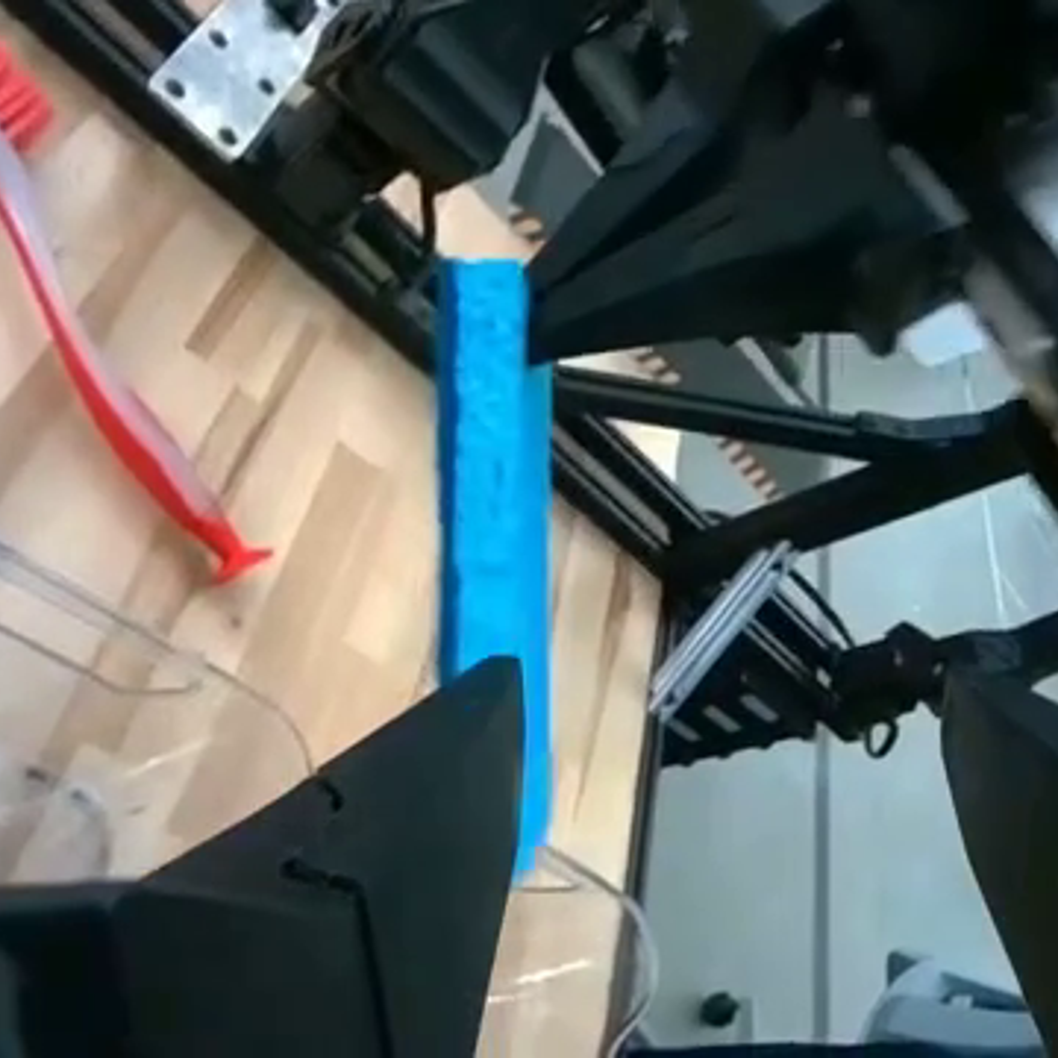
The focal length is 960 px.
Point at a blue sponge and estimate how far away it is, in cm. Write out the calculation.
Pixel: (492, 392)
Endpoints: (445, 568), (548, 568)
Apparent span = 548 - 445 = 103 px
Real span ≈ 1.7 cm
Depth = focal length · real span / apparent span = 960 · 1.7 / 103 = 15.8 cm
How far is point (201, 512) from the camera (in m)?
0.407
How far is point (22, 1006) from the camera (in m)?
0.036
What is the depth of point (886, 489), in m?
0.607
